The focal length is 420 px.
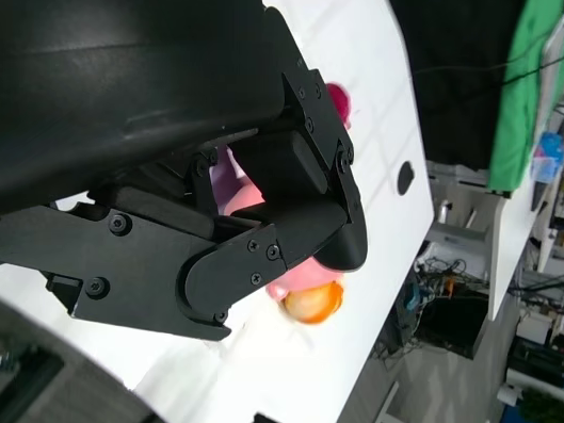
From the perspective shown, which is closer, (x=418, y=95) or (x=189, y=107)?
(x=189, y=107)

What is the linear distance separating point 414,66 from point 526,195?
758 mm

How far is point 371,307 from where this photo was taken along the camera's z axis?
0.731 metres

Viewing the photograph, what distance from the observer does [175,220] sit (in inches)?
3.75

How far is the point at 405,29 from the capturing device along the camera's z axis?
2.943 ft

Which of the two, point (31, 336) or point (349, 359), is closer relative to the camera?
point (349, 359)

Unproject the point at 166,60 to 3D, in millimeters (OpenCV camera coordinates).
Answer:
(-18, -24, 68)

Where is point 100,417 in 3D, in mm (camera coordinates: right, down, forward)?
(-531, 603, 1216)

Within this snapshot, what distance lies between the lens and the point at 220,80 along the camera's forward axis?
0.077m

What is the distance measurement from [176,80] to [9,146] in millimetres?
27

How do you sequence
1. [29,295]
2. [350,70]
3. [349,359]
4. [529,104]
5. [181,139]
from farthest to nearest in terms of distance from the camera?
1. [529,104]
2. [349,359]
3. [350,70]
4. [29,295]
5. [181,139]

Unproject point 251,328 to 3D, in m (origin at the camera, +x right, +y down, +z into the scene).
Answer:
(-0.034, 0.131, 0.468)

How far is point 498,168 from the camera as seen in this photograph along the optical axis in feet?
3.317

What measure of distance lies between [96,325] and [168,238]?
26.5 cm

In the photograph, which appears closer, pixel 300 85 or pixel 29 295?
pixel 300 85

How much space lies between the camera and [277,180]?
128mm

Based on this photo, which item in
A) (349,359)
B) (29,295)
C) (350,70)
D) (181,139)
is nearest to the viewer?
(181,139)

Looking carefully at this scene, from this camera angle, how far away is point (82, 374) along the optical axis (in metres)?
1.144

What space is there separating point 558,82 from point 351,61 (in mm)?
967

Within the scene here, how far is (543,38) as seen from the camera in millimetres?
898

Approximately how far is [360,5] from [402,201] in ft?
1.148

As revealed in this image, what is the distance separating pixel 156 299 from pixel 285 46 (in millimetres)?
74

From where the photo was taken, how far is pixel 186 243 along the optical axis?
0.306 ft
